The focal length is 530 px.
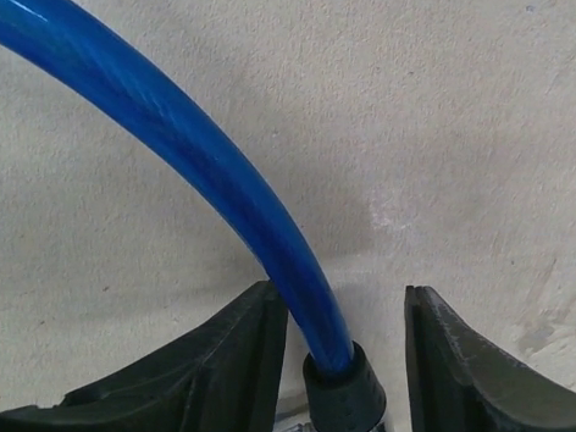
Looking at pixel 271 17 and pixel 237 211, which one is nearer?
pixel 237 211

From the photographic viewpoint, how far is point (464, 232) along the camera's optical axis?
17.2 centimetres

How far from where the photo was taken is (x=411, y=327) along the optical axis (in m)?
0.124

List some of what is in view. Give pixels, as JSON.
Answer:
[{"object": "blue cable", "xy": [153, 118]}]

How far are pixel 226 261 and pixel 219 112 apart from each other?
4.5 centimetres

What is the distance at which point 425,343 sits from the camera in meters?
0.098

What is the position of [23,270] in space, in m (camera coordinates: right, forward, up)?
(-0.071, 0.156, -0.015)

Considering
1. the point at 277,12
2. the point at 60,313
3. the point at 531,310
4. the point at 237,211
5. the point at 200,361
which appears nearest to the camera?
the point at 200,361

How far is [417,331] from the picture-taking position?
0.363ft

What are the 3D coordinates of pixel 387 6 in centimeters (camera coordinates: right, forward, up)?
(2.8, 14.3, 5.8)

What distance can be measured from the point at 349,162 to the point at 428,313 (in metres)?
0.062

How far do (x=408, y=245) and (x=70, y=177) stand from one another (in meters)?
0.101

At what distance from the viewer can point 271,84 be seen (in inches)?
5.77

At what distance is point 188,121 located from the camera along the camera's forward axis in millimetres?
102

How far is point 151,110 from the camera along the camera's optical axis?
0.322 feet

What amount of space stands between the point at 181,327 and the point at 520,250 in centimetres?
11.8

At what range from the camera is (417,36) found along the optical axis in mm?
147
